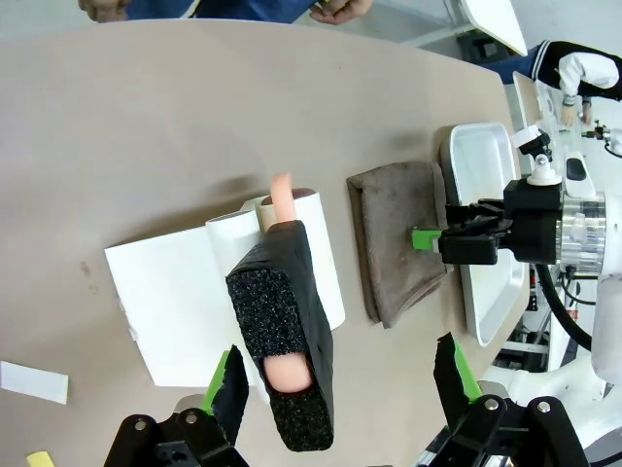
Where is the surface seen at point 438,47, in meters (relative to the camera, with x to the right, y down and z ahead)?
(0.950, -1.621, 2.338)

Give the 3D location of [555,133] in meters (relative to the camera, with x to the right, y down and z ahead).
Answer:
(1.394, -0.699, 1.658)

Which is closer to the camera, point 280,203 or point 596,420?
point 280,203

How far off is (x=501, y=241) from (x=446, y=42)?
289.6 cm

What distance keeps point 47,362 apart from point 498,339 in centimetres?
74.6

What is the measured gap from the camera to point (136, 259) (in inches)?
7.60

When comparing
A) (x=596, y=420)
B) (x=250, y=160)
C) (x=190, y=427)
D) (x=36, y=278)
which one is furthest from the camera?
(x=596, y=420)

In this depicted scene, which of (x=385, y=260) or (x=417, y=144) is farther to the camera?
(x=417, y=144)

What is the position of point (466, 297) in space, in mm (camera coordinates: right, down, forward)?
(230, 69, 508)

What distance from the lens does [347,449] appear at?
35.9 centimetres

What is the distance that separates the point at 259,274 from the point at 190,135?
175mm

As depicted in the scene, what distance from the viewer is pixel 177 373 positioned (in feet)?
0.69

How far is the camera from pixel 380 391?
0.39 m

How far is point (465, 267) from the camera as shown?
0.49m

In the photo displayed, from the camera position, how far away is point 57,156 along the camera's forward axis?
6.82 inches

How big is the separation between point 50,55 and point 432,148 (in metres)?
0.45

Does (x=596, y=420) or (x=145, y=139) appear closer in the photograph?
(x=145, y=139)

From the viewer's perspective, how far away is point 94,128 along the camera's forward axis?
189mm

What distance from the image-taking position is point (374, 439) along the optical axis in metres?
0.39

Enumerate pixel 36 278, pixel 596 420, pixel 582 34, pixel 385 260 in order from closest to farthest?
pixel 36 278 < pixel 385 260 < pixel 596 420 < pixel 582 34

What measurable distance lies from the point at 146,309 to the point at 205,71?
0.18 metres

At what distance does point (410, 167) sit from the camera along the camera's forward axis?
395 mm

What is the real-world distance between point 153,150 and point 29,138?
0.09 meters
